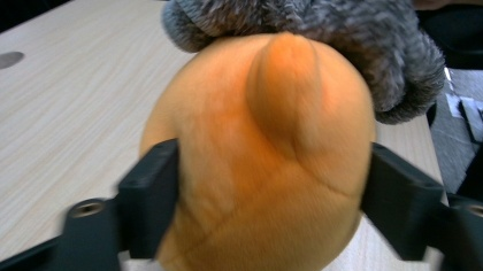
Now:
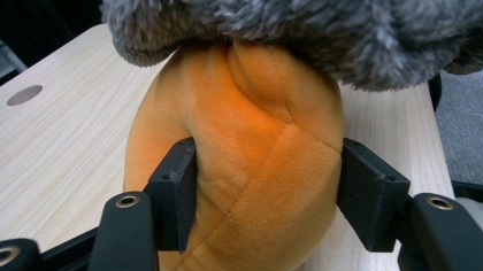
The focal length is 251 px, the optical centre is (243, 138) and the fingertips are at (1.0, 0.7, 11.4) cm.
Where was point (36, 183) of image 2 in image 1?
[24, 156]
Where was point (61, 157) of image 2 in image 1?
[53, 132]
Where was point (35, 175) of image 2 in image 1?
[22, 148]
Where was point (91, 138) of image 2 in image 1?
[87, 114]
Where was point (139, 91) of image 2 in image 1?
[139, 71]
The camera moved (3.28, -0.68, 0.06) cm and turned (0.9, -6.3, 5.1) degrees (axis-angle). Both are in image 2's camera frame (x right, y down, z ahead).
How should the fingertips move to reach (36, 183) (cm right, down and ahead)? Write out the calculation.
Same point in image 1: (24, 156)
Lens distortion: small
Without the rotation = (24, 156) rotated by (-0.9, 6.3, -5.1) degrees = (71, 175)
Disparity in x = 71 - 36 = 35 px
Pixels from centre = 71 - 243 = -172 px
Depth = (focal length * move right - pixels from centre * move ahead) / disparity = (251 * 3.28 - (-172) * 0.06) / 35 = (823.28 - (-10.32)) / 35 = 833.6 / 35 = 23.8 cm
Right of the camera: about -20.0 cm
Down from the camera: about 4.3 cm
Offset = (right, down, depth) - fingertips = (-20.0, 4.3, 23.8) - (1.0, 0.7, 11.4) = (-21.0, 3.6, 12.4) cm
Between the fingers? no
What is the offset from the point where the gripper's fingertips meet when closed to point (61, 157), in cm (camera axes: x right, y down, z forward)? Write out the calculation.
Same point in image 1: (53, 132)
Lens distortion: small
Without the rotation = (53, 132) rotated by (-0.9, 6.3, -5.1) degrees = (94, 151)
Disparity in x = 94 - 61 = 33 px
Pixels from centre = 94 - 243 = -149 px
Depth = (focal length * move right - pixels from centre * move ahead) / disparity = (251 * 3.28 - (-149) * 0.06) / 33 = (823.28 - (-8.94)) / 33 = 832.22 / 33 = 25.2 cm
Right of the camera: about -18.5 cm
Down from the camera: about 2.0 cm
Offset = (right, down, depth) - fingertips = (-18.5, 2.0, 25.2) - (1.0, 0.7, 11.4) = (-19.5, 1.3, 13.8) cm
Between the fingers? no
